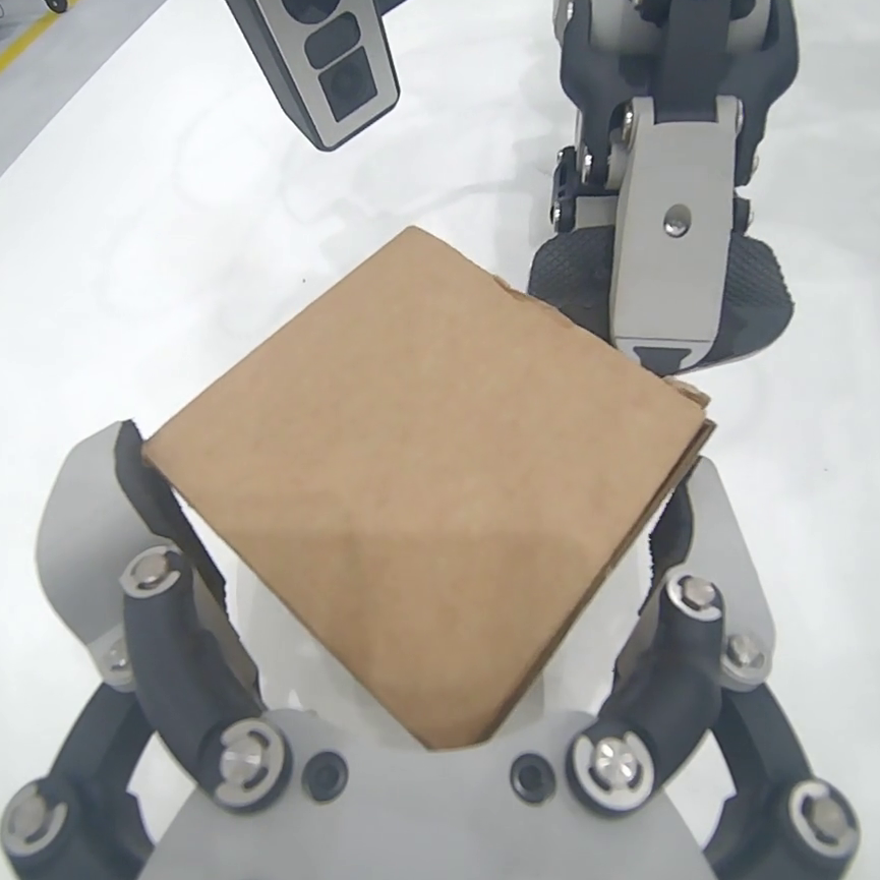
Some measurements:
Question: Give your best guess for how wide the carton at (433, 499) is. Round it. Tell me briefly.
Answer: roughly 8 cm

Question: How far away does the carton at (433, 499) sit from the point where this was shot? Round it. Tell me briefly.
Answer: Maybe 9 cm.

